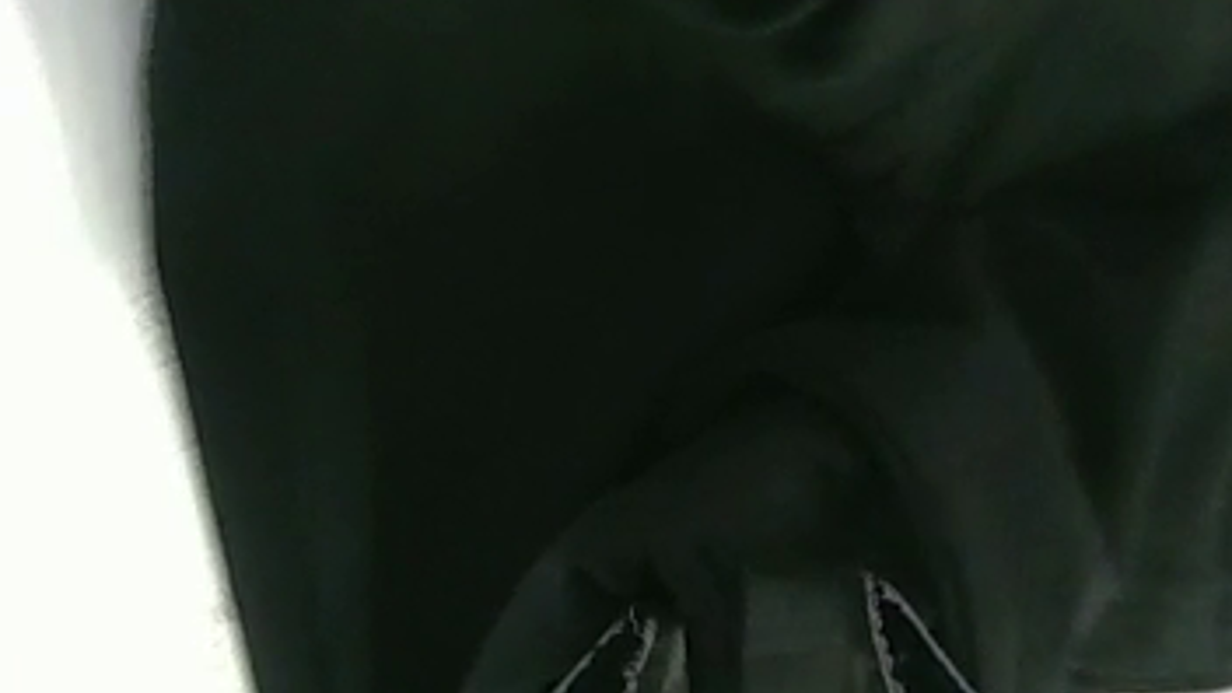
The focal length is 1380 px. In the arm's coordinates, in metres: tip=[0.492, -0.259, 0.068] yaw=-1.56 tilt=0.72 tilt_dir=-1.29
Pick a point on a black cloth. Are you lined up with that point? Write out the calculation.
Black cloth: pixel (761, 40)
Spot straight below the gripper: (530, 399)
Offset right in the picture ≈ 0.024 m
Offset up in the picture ≈ 0.049 m
Picture right, in the arm's axes = (cos(yaw), sin(yaw)) = (cos(-1.56), sin(-1.56)) = (0.011, -1.000)
Picture up, in the arm's axes = (-sin(yaw), cos(yaw)) = (1.000, 0.011)
Move = offset right × picture right + offset up × picture up = 0.024 × (0.011, -1.000) + 0.049 × (1.000, 0.011) = (0.049, -0.023) m
Target = tip + move = (0.492, -0.259) + (0.049, -0.023) = (0.541, -0.282) m
Distance to move = √(0.049² + (-0.023)²) = 0.054 m
Lined up (within 0.02 m)? 0.054 ≥ 0.02, so no
